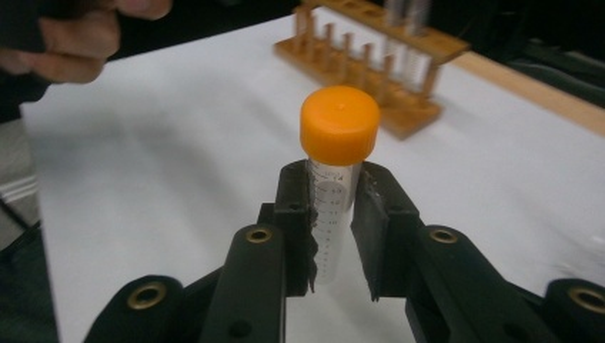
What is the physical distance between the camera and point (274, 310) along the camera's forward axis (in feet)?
0.167

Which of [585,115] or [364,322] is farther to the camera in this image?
[585,115]

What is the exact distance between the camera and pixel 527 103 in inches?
14.58

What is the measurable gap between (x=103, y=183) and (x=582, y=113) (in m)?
0.555

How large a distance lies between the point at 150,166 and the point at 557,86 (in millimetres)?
1875

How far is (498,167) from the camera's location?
0.976 ft

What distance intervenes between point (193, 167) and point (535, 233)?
302 mm

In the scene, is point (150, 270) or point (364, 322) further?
point (150, 270)

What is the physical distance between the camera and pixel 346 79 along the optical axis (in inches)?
14.45

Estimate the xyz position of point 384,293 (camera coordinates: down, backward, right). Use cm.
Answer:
(3.2, -8.3, 2.2)

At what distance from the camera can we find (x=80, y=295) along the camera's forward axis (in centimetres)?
21.4

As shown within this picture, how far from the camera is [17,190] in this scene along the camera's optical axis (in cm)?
111.7

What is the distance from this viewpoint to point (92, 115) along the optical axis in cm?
35.2

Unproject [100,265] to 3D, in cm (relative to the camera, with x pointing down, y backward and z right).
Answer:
(6.9, -22.9, -15.0)

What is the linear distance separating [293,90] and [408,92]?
13.7cm

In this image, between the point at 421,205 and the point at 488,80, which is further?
the point at 488,80

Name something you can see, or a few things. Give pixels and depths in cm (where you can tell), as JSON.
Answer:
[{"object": "tube", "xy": [333, 186], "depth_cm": 8.5}, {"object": "wooden rack", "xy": [378, 65]}]

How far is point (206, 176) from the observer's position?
28.9 centimetres
